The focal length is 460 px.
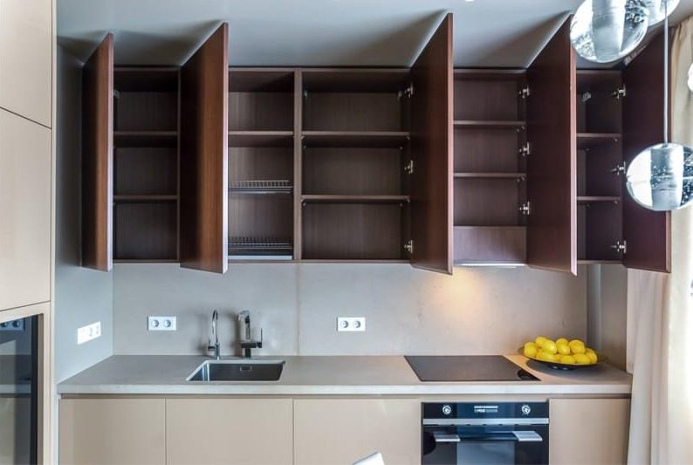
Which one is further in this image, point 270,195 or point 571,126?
point 270,195

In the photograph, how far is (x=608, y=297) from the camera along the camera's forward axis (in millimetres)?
2404

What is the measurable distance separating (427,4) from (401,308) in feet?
5.01

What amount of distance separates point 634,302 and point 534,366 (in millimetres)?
561

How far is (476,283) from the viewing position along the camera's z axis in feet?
8.41

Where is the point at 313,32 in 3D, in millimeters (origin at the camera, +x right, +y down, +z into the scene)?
(-142, -866, 1980)

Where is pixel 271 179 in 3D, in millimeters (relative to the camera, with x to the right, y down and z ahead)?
(-413, -291, 2500)

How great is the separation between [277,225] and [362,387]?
38.4 inches

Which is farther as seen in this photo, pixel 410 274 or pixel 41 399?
pixel 410 274

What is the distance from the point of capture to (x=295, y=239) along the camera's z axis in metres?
2.20

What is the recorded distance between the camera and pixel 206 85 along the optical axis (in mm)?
1938

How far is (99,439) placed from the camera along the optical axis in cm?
201

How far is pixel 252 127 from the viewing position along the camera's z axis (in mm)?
2496

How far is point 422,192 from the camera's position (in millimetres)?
2078

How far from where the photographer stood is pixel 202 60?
6.53 feet

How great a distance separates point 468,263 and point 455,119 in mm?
762

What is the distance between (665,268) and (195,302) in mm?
2221

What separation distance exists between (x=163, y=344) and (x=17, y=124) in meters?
1.54

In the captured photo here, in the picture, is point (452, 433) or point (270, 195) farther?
point (270, 195)

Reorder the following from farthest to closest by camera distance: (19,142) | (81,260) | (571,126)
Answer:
(81,260) → (571,126) → (19,142)

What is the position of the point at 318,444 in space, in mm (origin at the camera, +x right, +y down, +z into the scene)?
(-126, 940, 2025)

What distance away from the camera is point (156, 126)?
2.50 m

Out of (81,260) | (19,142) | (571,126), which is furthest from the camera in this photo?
(81,260)
